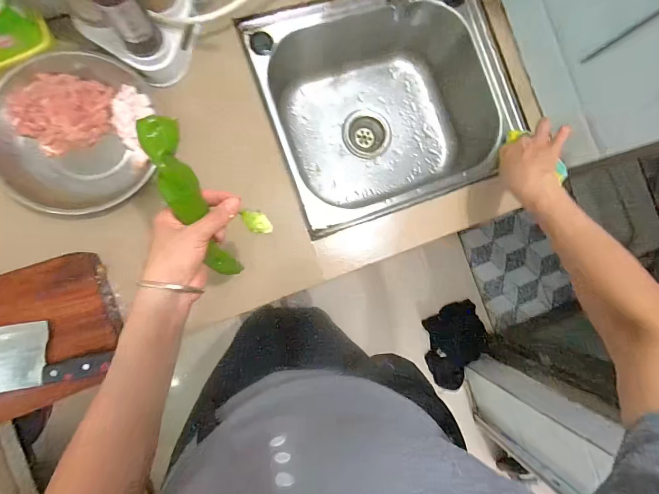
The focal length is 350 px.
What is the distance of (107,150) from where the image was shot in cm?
54.0

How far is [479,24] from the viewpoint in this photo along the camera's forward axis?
1.969ft

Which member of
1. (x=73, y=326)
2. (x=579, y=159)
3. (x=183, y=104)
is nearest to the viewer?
(x=73, y=326)

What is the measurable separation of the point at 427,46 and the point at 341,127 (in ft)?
0.789

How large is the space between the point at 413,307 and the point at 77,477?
1258mm

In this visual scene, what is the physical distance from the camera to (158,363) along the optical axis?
0.337m

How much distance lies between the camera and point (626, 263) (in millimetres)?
354

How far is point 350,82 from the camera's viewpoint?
0.751 metres

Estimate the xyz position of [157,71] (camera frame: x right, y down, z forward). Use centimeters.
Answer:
(-24.4, -25.1, 50.0)

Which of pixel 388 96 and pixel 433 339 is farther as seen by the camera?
pixel 433 339

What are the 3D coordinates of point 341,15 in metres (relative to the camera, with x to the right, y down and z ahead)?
(0.022, -0.405, 0.594)

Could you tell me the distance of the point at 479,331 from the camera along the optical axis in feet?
4.595

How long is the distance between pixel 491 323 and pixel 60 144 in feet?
4.957

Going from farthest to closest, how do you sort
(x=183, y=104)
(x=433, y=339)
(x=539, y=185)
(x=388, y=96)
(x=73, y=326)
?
(x=433, y=339)
(x=388, y=96)
(x=183, y=104)
(x=73, y=326)
(x=539, y=185)

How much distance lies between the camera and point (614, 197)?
1.663ft

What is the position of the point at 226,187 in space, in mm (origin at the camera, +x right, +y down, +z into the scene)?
(-224, -133, 775)

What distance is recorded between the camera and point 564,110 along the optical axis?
0.548 meters

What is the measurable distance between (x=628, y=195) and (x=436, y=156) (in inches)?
14.01

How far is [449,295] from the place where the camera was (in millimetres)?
1411

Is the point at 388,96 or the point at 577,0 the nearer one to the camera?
the point at 577,0

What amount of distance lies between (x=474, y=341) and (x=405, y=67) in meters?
1.093

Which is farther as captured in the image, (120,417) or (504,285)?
(504,285)

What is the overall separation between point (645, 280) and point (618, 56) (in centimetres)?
31.1
